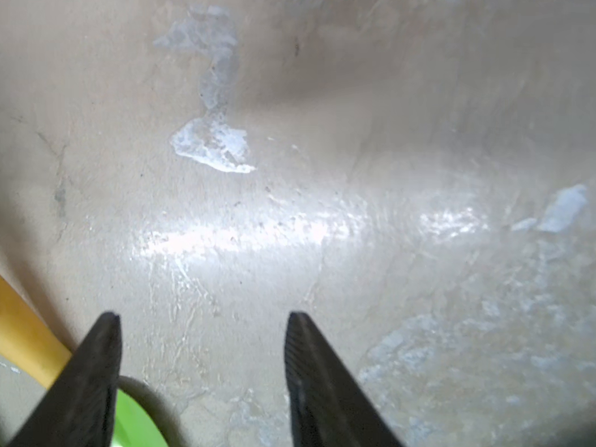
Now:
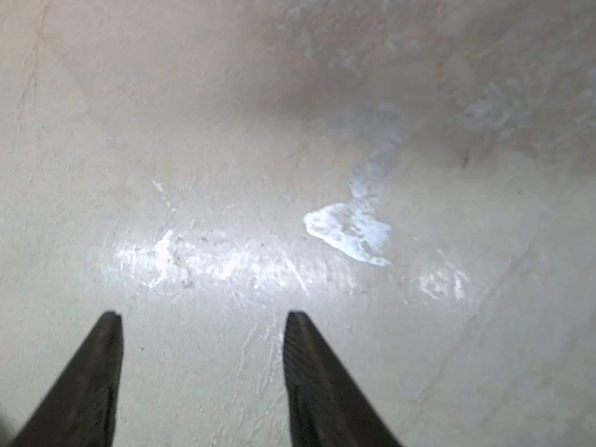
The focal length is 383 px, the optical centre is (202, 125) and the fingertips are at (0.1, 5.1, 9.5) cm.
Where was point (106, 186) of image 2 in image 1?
[1, 148]
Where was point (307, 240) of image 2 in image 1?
[178, 162]
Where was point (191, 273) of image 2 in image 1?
[90, 217]
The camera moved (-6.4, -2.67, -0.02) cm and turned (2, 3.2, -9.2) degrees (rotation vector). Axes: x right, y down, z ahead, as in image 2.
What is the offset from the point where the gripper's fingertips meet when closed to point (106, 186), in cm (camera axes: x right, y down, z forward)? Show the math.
Same point in image 1: (1, 148)
Lens distortion: small
Corrected for the turn = (1, 148) rotated by (-2, -3.2, 9.2) degrees = (-30, 127)
Shift in x = -30 - 106 = -136 px
Pixels from centre = -30 - 202 = -232 px
Depth = (focal length * move right - pixels from centre * move ahead) / shift = (383 * (-6.4) - (-232) * (-0.02)) / (-136) = (-2451.2 - 4.64) / (-136) = -2455.84 / (-136) = 18.1 cm
Right of the camera ≈ -4.5 cm
Down from the camera ≈ 2.7 cm
From the fingertips = (right, down, depth) - fingertips = (-4.5, 2.7, 18.1) - (0.1, 5.1, 9.5) = (-4.6, -2.4, 8.6) cm
Between the fingers? no
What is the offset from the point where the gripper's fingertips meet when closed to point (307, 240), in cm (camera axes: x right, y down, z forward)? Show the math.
Same point in image 1: (178, 162)
Lens distortion: small
Corrected for the turn = (178, 162) rotated by (-2, -3.2, 9.2) degrees = (150, 170)
Shift in x = 150 - 307 = -157 px
Pixels from centre = 150 - 202 = -52 px
Depth = (focal length * move right - pixels from centre * move ahead) / shift = (383 * (-6.4) - (-52) * (-0.02)) / (-157) = (-2451.2 - 1.04) / (-157) = -2452.24 / (-157) = 15.6 cm
Right of the camera ≈ 4.3 cm
Down from the camera ≈ 4.4 cm
From the fingertips = (right, down, depth) - fingertips = (4.3, 4.4, 15.6) - (0.1, 5.1, 9.5) = (4.2, -0.7, 6.1) cm
Between the fingers? no
